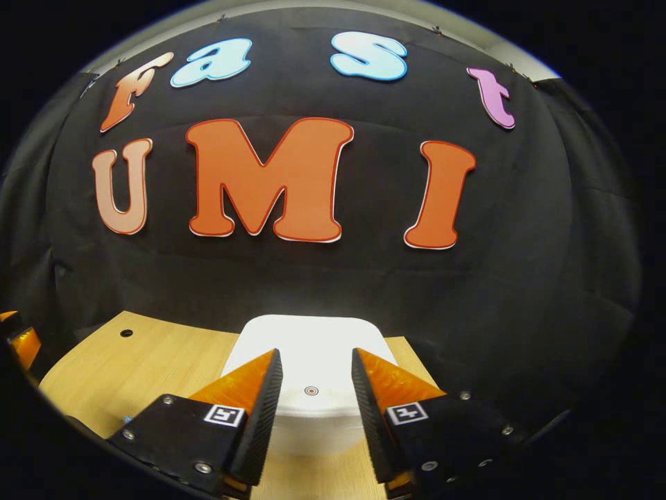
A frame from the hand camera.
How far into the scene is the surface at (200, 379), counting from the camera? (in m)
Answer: The surface at (200, 379) sits about 0.396 meters away.
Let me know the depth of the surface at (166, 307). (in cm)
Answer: Its depth is about 54.7 centimeters.
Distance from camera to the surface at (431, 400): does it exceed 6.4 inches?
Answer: No.
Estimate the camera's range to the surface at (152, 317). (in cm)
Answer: About 57.2 centimeters.
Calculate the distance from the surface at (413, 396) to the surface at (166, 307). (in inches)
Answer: It's about 29.6 inches.
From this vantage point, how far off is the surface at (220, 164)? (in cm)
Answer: Looks like 38.1 centimeters.
